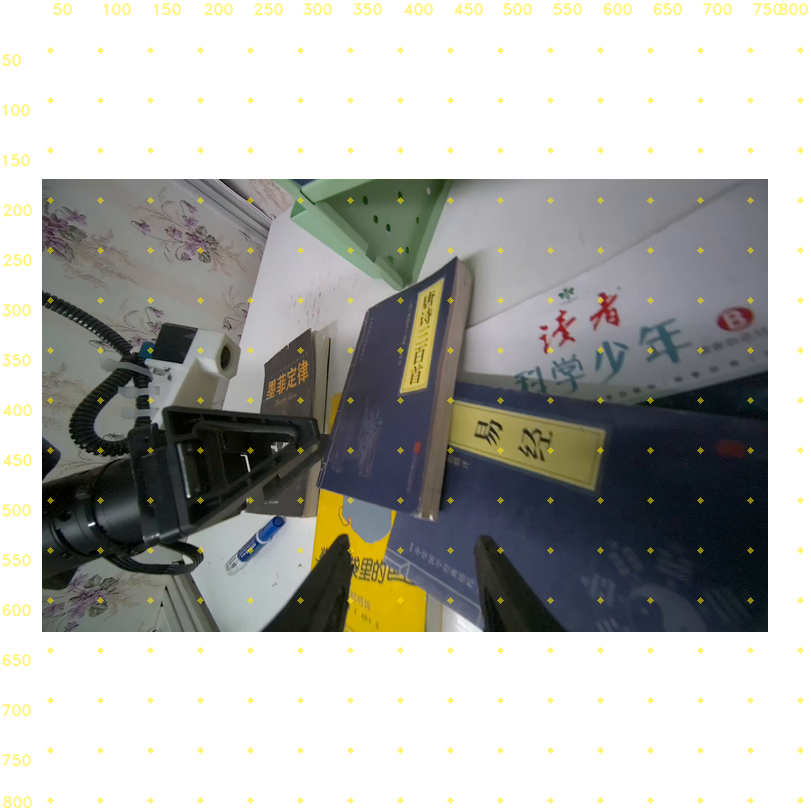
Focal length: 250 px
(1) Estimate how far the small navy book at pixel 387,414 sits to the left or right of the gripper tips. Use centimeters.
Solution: Left: 1.5 centimetres
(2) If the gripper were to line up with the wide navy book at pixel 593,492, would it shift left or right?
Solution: Right
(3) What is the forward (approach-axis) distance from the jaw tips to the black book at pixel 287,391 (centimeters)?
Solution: About 26.1 centimetres
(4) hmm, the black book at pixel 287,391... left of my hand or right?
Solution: Left
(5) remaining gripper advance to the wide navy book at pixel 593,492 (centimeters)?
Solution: About 3.5 centimetres
